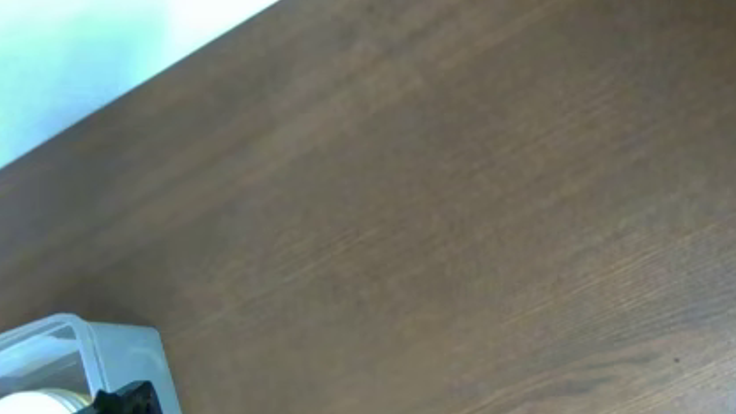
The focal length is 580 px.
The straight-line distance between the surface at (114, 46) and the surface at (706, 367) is 54 cm.
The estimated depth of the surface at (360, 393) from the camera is 45 cm.
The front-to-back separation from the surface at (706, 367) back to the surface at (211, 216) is 15 cm.
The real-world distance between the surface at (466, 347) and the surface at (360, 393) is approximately 9 cm.
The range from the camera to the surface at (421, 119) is 48 cm.
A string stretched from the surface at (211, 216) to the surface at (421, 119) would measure 20 cm.
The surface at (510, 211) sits 44 cm from the camera.
